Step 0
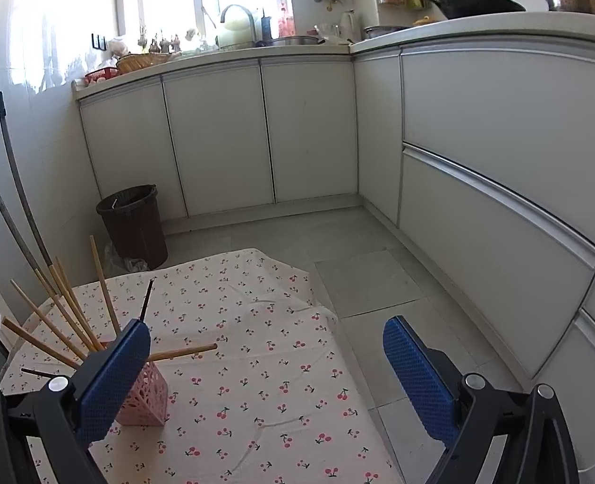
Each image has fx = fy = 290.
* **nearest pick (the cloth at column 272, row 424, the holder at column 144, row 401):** The holder.
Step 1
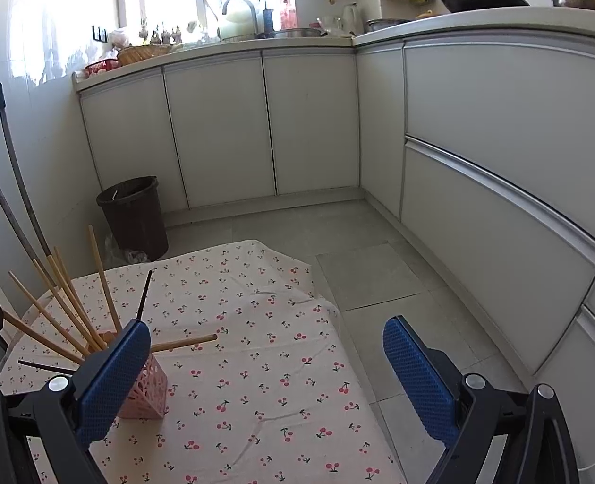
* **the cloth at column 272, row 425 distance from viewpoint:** 28.4 centimeters.
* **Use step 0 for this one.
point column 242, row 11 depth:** 114.5 centimeters.
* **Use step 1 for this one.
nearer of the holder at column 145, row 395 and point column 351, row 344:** The holder at column 145, row 395.
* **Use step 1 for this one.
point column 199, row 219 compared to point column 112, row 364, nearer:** Point column 112, row 364.
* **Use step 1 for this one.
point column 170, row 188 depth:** 117.5 centimeters.
